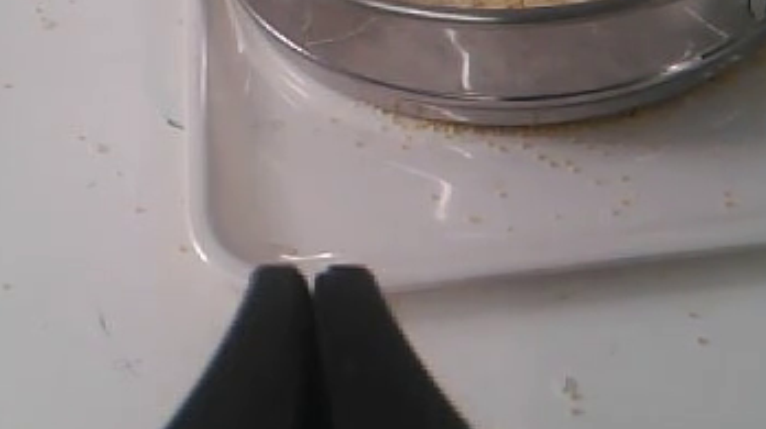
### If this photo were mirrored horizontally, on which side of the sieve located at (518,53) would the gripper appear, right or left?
right

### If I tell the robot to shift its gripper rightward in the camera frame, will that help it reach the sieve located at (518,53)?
yes

